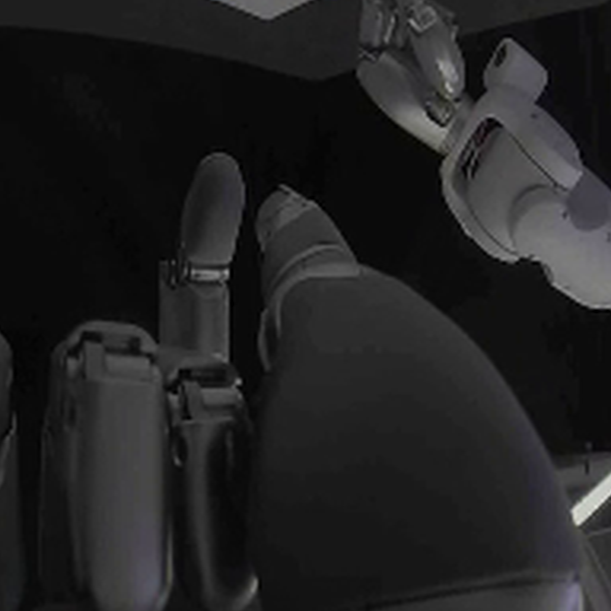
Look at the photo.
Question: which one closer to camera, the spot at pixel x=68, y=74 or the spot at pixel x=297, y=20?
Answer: I'd say the spot at pixel x=68, y=74.

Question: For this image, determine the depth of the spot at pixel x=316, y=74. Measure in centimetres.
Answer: About 81.2 centimeters from the camera.

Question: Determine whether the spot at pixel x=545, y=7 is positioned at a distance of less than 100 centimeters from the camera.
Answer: yes

